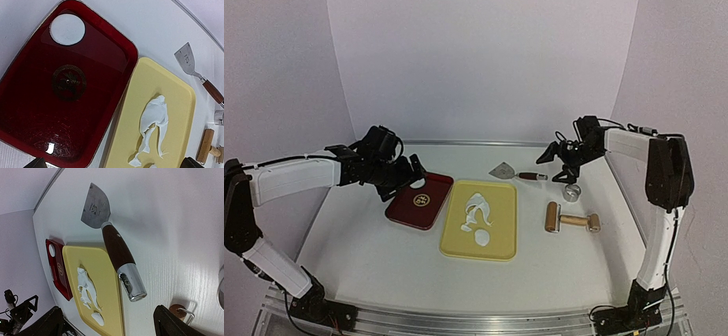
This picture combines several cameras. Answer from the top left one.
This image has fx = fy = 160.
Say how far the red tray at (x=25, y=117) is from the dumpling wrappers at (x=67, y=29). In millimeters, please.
The red tray at (x=25, y=117) and the dumpling wrappers at (x=67, y=29) are 145 millimeters apart.
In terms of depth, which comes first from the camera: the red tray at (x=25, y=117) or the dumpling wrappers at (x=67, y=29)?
For the red tray at (x=25, y=117) versus the dumpling wrappers at (x=67, y=29), closer to the camera is the red tray.
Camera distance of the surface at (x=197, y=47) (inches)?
In camera coordinates, the surface at (x=197, y=47) has a depth of 17.3 inches.
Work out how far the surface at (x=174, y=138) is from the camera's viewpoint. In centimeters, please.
The depth of the surface at (x=174, y=138) is 34.4 centimeters.
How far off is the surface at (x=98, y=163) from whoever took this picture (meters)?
The surface at (x=98, y=163) sits 0.247 meters from the camera.
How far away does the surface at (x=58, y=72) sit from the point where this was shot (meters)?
The surface at (x=58, y=72) sits 0.229 meters from the camera.
